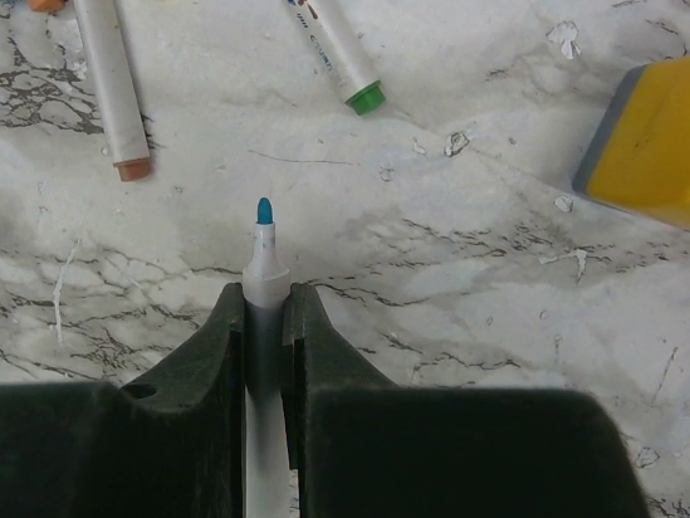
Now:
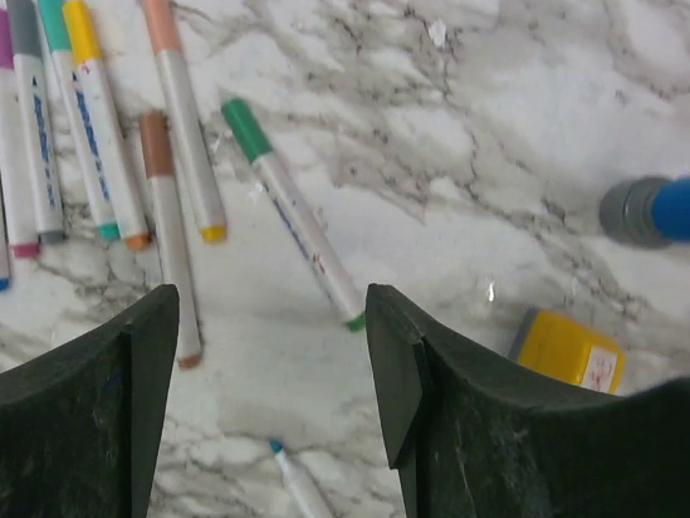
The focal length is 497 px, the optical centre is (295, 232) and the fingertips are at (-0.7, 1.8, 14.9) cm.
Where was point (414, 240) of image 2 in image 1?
out of view
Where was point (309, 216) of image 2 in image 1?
out of view
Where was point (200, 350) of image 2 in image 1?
[149, 155]
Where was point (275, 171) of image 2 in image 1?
out of view
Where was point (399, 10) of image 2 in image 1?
out of view
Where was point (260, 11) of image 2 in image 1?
out of view
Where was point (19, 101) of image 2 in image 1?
out of view
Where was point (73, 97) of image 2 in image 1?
out of view
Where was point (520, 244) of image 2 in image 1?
out of view
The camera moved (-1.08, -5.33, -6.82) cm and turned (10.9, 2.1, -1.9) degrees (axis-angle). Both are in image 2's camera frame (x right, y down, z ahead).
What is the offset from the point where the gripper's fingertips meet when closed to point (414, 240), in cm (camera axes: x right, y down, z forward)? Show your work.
In image 1: out of view, so can't triangulate
Depth ≈ 23.6 cm
Right of the camera = (x - centre x) · depth / focal length = (414 - 295) · 23.6 / 497 = 5.7 cm
Down from the camera = (y - centre y) · depth / focal length = (240 - 232) · 23.6 / 497 = 0.4 cm
Offset = (right, down, depth) - fingertips = (5.7, 0.4, 23.6) - (-0.7, 1.8, 14.9) = (6.4, -1.4, 8.7) cm
Is that point where the fingertips would close? no
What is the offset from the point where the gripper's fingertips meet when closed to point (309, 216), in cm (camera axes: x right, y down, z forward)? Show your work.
In image 1: out of view, so can't triangulate
Depth ≈ 23.8 cm
Right of the camera = (x - centre x) · depth / focal length = (309 - 295) · 23.8 / 497 = 0.7 cm
Down from the camera = (y - centre y) · depth / focal length = (216 - 232) · 23.8 / 497 = -0.8 cm
Offset = (right, down, depth) - fingertips = (0.7, -0.8, 23.8) - (-0.7, 1.8, 14.9) = (1.4, -2.6, 8.9) cm
Is that point where the fingertips would close? no
